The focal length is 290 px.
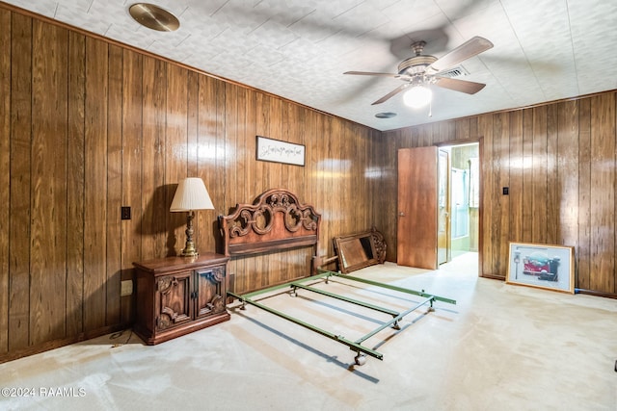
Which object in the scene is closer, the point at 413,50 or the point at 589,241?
the point at 413,50

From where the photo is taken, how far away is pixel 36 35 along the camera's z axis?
7.13ft

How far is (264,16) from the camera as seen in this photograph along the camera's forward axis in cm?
214

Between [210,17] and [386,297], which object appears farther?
[386,297]

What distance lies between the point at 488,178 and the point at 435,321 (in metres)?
2.80

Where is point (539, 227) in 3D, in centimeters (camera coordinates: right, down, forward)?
(327, 31, 407)

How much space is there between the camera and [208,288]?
2.69 metres

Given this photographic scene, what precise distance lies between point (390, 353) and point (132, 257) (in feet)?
7.75

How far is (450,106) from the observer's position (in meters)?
4.12

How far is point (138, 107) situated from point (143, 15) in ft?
2.60

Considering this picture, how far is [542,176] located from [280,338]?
13.7 feet

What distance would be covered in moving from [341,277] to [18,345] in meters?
3.26

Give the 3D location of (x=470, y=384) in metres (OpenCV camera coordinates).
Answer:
(1.03, 1.13, 1.82)

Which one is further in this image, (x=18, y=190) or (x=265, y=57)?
(x=265, y=57)

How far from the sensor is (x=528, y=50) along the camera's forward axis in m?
2.56

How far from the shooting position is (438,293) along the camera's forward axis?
3645 mm

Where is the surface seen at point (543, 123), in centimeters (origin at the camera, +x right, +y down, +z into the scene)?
(328, -114, 401)

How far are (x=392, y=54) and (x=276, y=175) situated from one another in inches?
77.6

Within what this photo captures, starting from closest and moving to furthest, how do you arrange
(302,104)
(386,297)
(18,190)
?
(18,190) → (386,297) → (302,104)

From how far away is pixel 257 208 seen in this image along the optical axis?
11.5ft

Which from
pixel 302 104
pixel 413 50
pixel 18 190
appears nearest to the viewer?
pixel 18 190

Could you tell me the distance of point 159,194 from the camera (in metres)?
2.80

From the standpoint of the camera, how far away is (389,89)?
3490 mm
